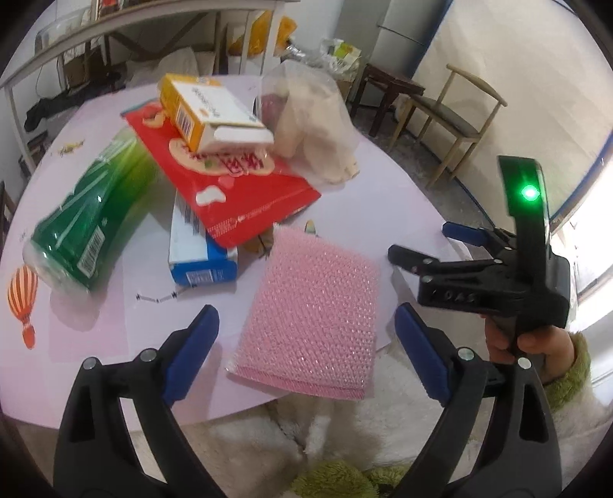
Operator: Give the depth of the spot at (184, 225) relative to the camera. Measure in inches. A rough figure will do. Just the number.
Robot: 6
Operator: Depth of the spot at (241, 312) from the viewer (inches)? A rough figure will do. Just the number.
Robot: 6
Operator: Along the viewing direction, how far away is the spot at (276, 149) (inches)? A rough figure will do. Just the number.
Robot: 9
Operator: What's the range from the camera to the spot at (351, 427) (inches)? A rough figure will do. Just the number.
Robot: 6
